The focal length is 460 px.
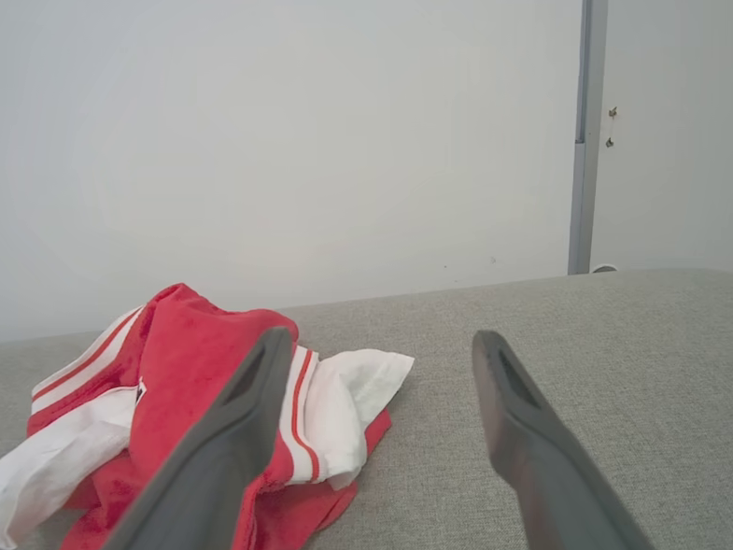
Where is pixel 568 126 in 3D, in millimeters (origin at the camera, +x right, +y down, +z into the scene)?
(242, -178, 539)

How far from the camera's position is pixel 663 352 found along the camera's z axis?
1.039 ft

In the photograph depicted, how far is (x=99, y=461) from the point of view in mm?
229

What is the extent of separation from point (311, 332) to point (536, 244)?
1.128 ft

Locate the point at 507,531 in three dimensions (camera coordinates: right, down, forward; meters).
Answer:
(0.066, 0.121, 0.217)

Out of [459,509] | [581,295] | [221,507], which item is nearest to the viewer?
[221,507]

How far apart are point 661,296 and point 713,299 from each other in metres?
0.042

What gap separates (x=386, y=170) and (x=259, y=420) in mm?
500

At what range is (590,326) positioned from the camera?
0.356 metres

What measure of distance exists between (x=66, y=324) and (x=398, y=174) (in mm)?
507

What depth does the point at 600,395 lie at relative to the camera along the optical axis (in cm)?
28.4

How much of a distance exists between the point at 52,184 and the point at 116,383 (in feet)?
1.299

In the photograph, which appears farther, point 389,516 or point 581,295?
point 581,295

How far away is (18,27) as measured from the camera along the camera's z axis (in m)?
0.500

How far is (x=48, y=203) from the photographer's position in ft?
1.904

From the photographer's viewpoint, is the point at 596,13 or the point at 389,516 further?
the point at 596,13

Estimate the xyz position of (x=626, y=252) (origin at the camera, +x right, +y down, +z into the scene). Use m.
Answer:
(0.369, -0.032, 0.642)

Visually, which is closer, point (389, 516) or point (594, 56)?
point (389, 516)

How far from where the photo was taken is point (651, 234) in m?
0.631

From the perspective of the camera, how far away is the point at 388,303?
0.439 metres

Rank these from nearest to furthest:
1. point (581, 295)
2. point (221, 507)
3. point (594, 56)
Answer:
point (221, 507) → point (581, 295) → point (594, 56)

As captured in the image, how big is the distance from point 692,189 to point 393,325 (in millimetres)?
495

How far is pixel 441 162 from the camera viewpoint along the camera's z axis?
21.92 inches
